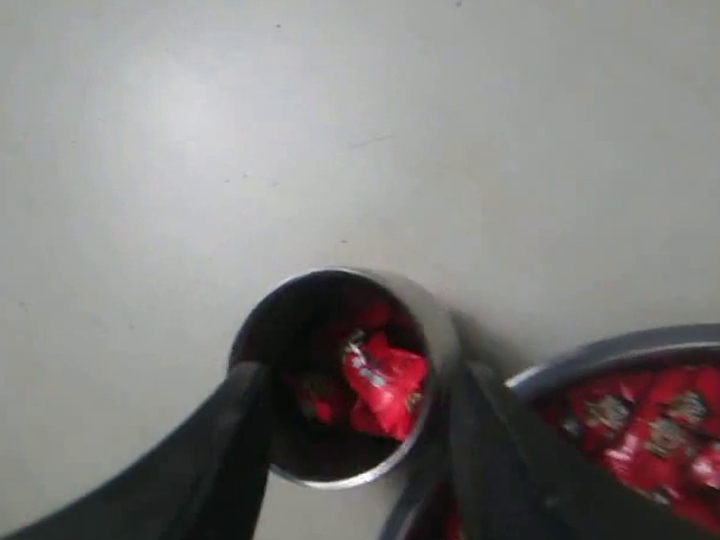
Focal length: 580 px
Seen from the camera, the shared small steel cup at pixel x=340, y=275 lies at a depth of 7.1 in.
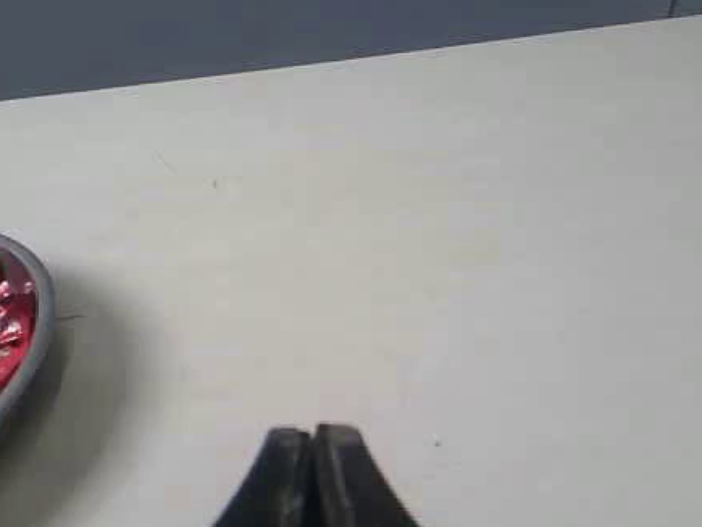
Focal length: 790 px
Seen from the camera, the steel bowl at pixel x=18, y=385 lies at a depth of 12.9 in.
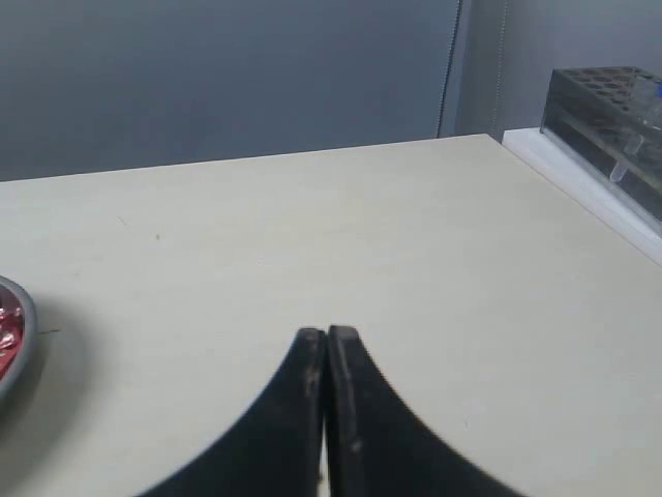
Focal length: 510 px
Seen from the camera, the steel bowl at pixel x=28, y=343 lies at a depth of 13.4 in.
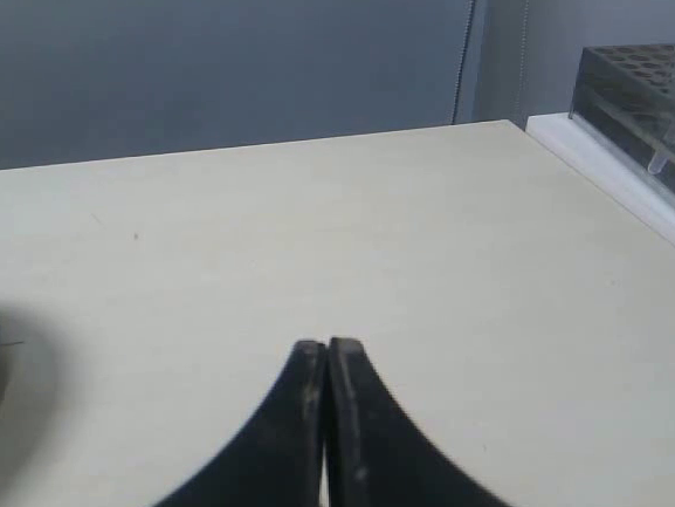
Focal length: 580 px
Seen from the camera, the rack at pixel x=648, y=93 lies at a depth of 21.3 in.
